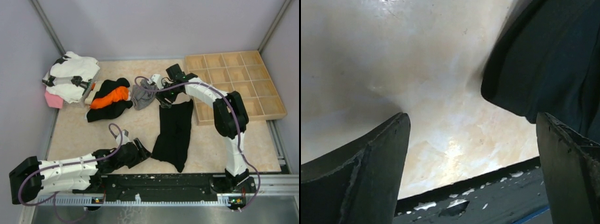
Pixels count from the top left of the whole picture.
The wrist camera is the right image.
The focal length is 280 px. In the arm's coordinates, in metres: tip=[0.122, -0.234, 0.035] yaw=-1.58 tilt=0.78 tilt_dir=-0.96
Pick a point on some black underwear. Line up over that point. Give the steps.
Black underwear: pixel (589, 30)
Where the gripper would land: (444, 101)
Error right in the picture ≈ 0.128 m
Error up in the picture ≈ 0.024 m
Picture right, in the arm's axes = (cos(yaw), sin(yaw)) = (cos(-1.58), sin(-1.58)) = (-0.009, -1.000)
Picture up, in the arm's axes = (-sin(yaw), cos(yaw)) = (1.000, -0.009)
Move = error right × picture right + error up × picture up = 0.128 × (-0.009, -1.000) + 0.024 × (1.000, -0.009) = (0.023, -0.128) m
Goal = tip + move = (0.122, -0.234) + (0.023, -0.128) = (0.145, -0.362) m
Distance to move = √(0.023² + (-0.128)²) = 0.130 m
Lined up already (within 0.02 m)? 0.130 ≥ 0.02, so no
